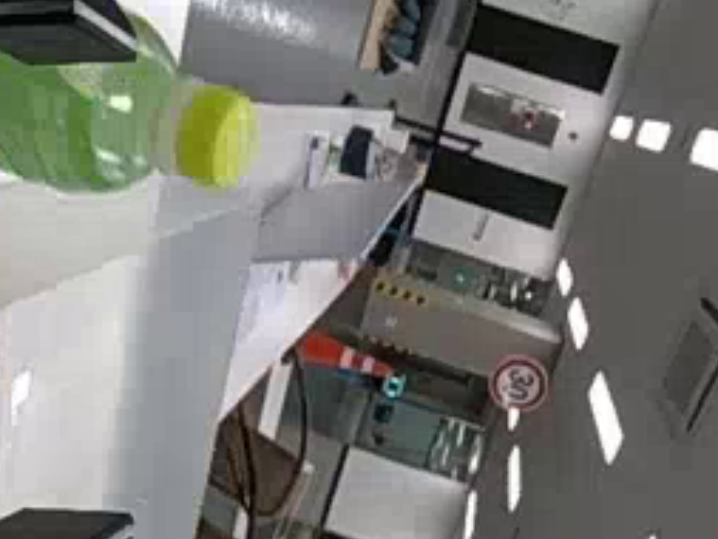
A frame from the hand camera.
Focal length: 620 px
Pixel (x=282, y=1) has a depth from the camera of 2.93m.
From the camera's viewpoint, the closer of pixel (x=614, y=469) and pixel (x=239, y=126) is pixel (x=239, y=126).
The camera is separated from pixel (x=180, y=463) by 0.53m.
